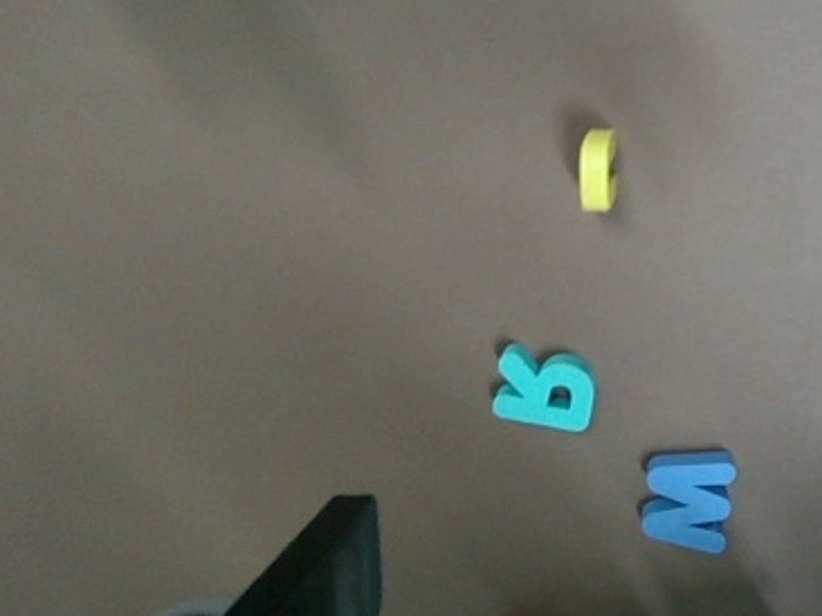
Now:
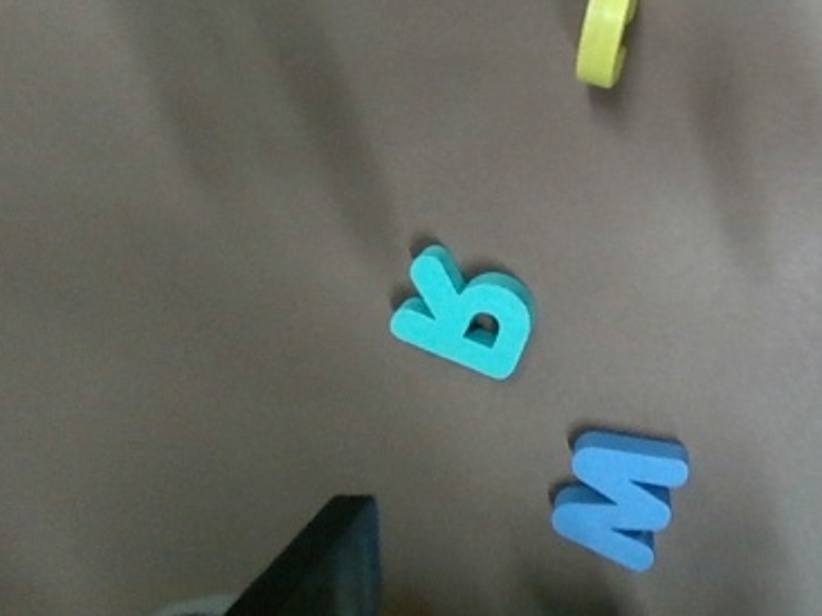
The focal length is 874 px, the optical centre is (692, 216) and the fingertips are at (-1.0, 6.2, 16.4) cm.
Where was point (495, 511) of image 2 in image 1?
[600, 530]
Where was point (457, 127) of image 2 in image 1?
[507, 255]
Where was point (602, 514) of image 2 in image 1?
[678, 515]
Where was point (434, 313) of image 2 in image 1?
[522, 393]
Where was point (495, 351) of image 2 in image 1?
[572, 411]
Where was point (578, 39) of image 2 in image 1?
[578, 181]
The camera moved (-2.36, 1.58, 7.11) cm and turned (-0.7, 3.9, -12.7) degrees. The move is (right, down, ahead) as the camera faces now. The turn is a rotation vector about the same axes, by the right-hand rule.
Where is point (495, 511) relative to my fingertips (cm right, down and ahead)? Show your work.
Match in image 1: (600, 530)
Lens distortion: small, but the parallax is too slight for a reliable depth
Depth ≈ 24.9 cm
Right of the camera = (x − centre x) × depth / focal length = (495 − 692) × 24.9 / 874 = -5.6 cm
Down from the camera = (y − centre y) × depth / focal length = (511 − 216) × 24.9 / 874 = 8.4 cm
Offset = (right, down, depth) − fingertips = (-5.6, 8.4, 24.9) − (-1.0, 6.2, 16.4) = (-4.6, 2.2, 8.5) cm
Between the fingers? no
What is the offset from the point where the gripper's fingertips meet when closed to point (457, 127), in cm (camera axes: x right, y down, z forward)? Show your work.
Match in image 1: (507, 255)
Lens distortion: small
Without the rotation = (507, 255) rotated by (0.7, -3.9, 12.7) degrees = (441, 196)
Parallax in y = 196 − 127 = 69 px
Pixels from centre = 196 − 216 = -20 px
Depth = (focal length × move down − pixels from centre × move ahead) / parallax = (874 × 1.58 − (-20) × 7.11) / 69 = (1380.92 − (-142.2)) / 69 = 1523.12 / 69 = 22.1 cm
Right of the camera = (x − centre x) × depth / focal length = (457 − 692) × 22.1 / 874 = -5.9 cm
Down from the camera = (y − centre y) × depth / focal length = (127 − 216) × 22.1 / 874 = -2.3 cm
Offset = (right, down, depth) − fingertips = (-5.9, -2.3, 22.1) − (-1.0, 6.2, 16.4) = (-4.9, -8.5, 5.7) cm
Between the fingers? no
